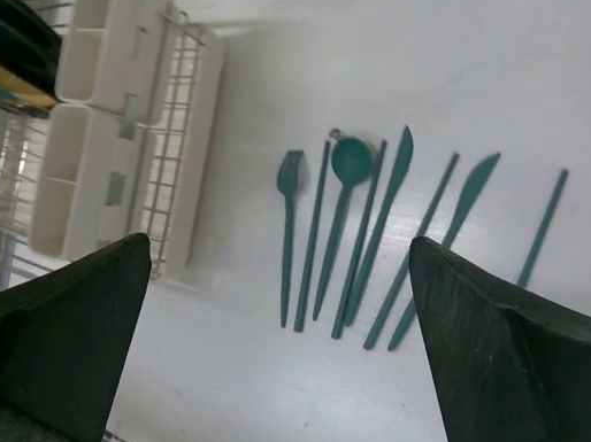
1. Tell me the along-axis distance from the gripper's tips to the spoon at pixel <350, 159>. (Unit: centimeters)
Around 20.9 cm.
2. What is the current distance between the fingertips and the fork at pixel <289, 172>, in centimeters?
Around 31.0 cm.
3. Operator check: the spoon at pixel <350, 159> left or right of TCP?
Right.
